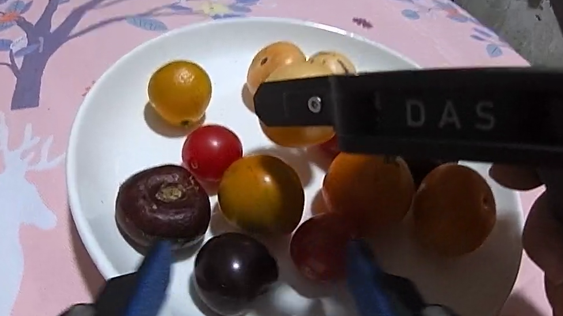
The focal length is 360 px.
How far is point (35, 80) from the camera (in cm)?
22.9
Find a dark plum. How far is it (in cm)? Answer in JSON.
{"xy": [237, 274], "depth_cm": 12.4}
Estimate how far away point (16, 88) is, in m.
0.220
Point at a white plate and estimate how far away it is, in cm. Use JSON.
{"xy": [102, 147], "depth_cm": 16.7}
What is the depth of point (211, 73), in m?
0.242
